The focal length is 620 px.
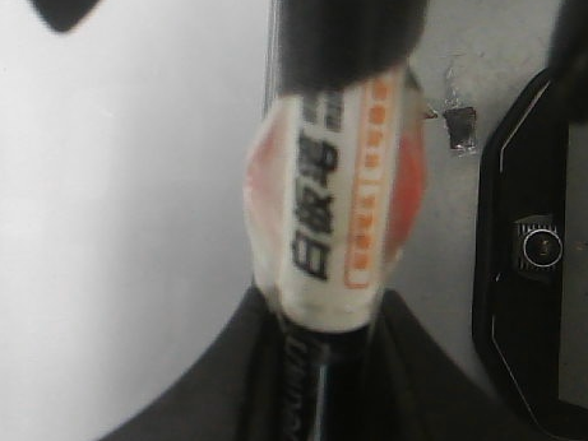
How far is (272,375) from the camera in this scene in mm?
105

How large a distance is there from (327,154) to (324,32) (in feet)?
0.06

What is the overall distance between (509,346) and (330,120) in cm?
85.8

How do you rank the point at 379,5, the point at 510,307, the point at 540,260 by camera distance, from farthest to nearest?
the point at 510,307, the point at 540,260, the point at 379,5

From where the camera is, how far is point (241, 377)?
0.287ft

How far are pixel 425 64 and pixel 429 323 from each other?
0.42 meters

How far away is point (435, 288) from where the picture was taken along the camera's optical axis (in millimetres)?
992

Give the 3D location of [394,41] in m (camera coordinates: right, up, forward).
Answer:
(0.014, 0.024, 0.083)

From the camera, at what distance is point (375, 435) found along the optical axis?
0.10 metres

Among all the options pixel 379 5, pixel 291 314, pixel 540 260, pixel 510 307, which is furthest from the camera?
pixel 510 307

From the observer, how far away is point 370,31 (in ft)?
0.27

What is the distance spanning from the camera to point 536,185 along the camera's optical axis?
2.789 feet

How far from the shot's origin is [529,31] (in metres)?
0.97

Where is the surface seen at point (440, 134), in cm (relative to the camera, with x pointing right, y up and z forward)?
(23.6, 13.9, 99.2)

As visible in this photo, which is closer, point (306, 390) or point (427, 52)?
point (306, 390)

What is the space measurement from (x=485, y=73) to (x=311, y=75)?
968 mm

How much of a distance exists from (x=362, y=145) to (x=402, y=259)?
3.049 ft

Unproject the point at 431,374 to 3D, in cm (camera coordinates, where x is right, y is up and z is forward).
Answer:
(2.0, -2.2, 9.0)

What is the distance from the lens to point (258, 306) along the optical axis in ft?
0.37

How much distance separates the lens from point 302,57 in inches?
3.36

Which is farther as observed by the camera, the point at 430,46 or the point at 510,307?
the point at 430,46

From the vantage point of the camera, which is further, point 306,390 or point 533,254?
point 533,254

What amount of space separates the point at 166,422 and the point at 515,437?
41mm
